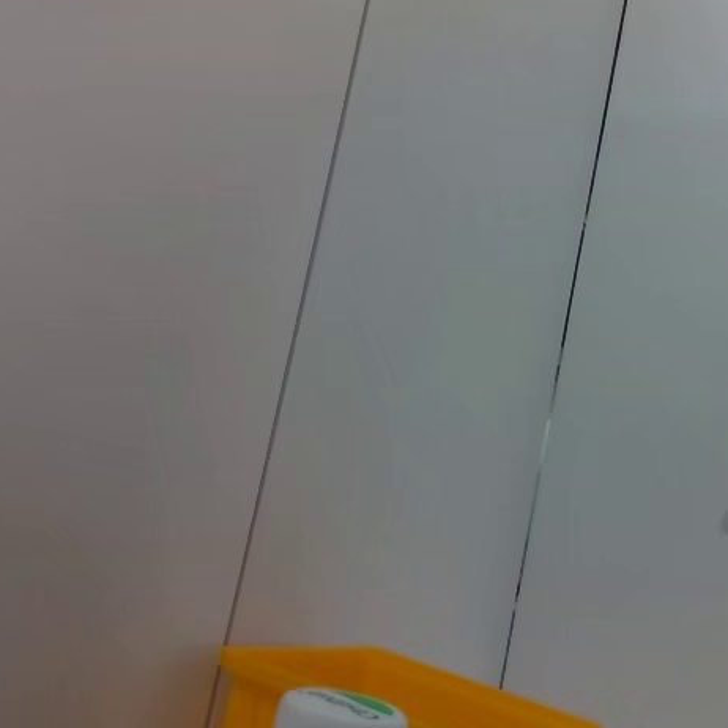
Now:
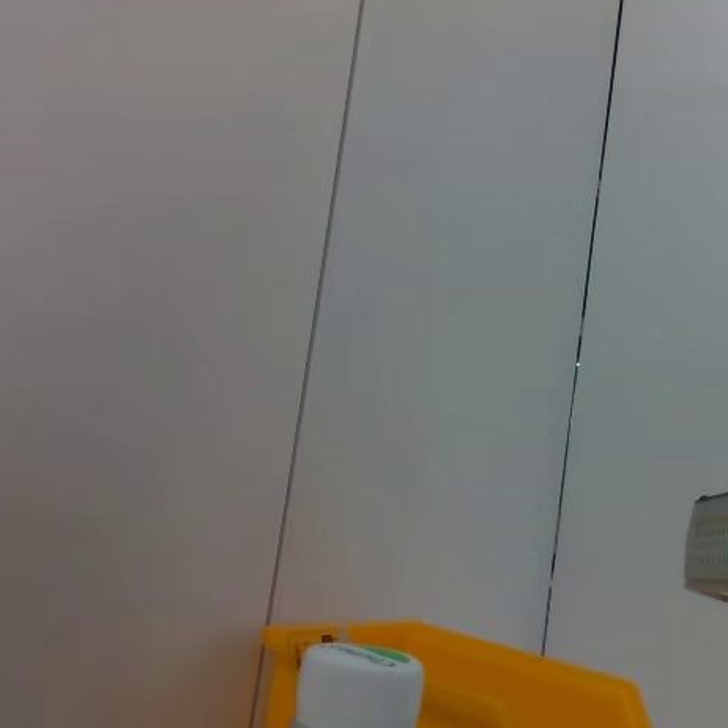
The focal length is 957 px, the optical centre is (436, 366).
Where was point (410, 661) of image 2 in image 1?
[394, 712]
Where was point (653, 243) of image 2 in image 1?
[639, 267]
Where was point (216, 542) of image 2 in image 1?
[178, 553]
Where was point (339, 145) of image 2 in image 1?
[330, 147]
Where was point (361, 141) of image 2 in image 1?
[353, 144]
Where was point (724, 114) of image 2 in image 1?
[717, 142]
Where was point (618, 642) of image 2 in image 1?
[583, 671]
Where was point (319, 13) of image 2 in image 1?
[317, 10]
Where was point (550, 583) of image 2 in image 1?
[515, 606]
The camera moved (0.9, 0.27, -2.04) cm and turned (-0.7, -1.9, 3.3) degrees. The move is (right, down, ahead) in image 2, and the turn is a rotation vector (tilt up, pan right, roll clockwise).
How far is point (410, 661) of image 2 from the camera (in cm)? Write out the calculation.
In image 1: (394, 712)
Lens distortion: small
Without the rotation = (394, 712) rotated by (0.7, 1.9, -3.3) degrees = (445, 700)
Disparity in y = 700 - 661 = 39 px
Pixels from centre = 700 - 366 = 334 px
Depth = (focal length * move down - pixels from centre * move ahead) / disparity = (957 * 0.27 - 334 * (-2.04)) / 39 = (258.39 - (-681.36)) / 39 = 939.75 / 39 = 24.1 cm
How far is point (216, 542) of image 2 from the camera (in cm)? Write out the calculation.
In image 1: (178, 553)
Lens distortion: small
Without the rotation = (178, 553) rotated by (0.7, 1.9, -3.3) degrees = (223, 553)
Disparity in y = 553 - 542 = 11 px
Pixels from centre = 553 - 366 = 187 px
Depth = (focal length * move down - pixels from centre * move ahead) / disparity = (957 * 0.27 - 187 * (-2.04)) / 11 = (258.39 - (-381.48)) / 11 = 639.87 / 11 = 58.2 cm
